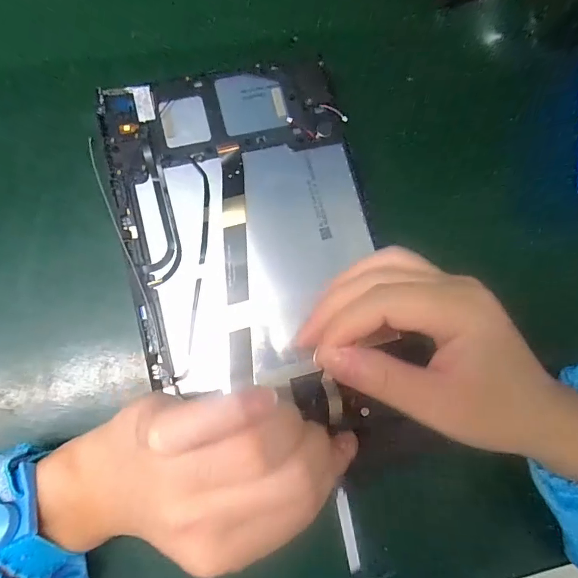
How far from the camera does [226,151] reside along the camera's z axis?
0.850 feet

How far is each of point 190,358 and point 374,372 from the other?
0.110 metres

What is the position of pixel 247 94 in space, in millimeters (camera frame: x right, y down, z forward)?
(-27, -127, 270)

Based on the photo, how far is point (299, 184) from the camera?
26.3 centimetres

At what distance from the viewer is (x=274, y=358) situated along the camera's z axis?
9.53 inches

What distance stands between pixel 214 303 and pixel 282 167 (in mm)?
96

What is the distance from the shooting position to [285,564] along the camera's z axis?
0.254 meters

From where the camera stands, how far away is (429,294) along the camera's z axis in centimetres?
17.8

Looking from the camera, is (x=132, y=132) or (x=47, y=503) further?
(x=132, y=132)

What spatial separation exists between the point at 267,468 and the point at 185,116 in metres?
0.219

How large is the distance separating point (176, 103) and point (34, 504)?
23.2 cm

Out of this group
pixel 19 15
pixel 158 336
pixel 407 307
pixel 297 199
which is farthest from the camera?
pixel 19 15

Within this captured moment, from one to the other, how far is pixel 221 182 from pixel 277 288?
0.074m

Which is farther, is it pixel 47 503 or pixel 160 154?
pixel 160 154

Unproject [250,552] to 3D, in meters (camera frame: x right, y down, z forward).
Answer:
(-0.015, 0.100, 0.157)

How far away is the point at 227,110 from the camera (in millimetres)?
268

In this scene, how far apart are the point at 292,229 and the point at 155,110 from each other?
0.375ft

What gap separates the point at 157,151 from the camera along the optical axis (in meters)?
0.254

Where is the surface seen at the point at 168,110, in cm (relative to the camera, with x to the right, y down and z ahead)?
(-7.7, -11.4, 26.4)

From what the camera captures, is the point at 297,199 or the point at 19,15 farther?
the point at 19,15

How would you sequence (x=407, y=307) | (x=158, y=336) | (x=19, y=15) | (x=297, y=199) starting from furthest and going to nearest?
(x=19, y=15) > (x=297, y=199) > (x=158, y=336) > (x=407, y=307)

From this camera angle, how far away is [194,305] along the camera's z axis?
0.244m

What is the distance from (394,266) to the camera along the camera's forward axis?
207 millimetres
